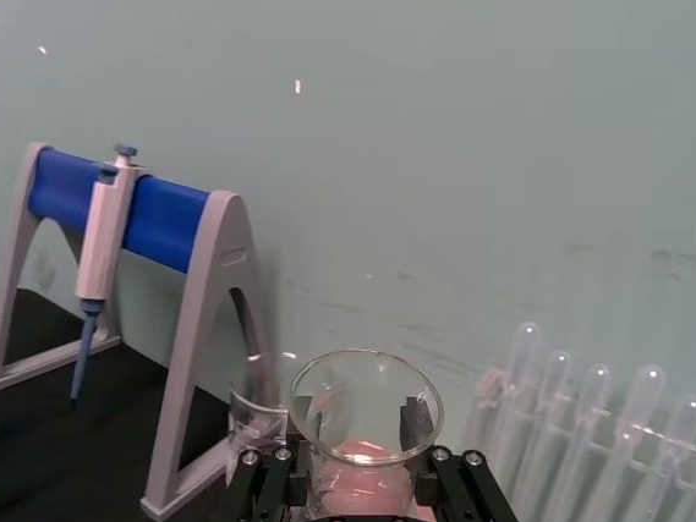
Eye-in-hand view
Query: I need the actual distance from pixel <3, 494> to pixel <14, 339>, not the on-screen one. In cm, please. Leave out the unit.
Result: 29.6
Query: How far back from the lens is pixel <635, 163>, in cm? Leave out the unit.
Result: 30.2
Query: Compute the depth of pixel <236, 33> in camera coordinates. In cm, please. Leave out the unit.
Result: 44.8
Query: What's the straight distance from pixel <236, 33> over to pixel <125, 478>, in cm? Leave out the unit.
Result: 42.8
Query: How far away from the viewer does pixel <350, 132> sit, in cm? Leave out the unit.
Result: 40.6
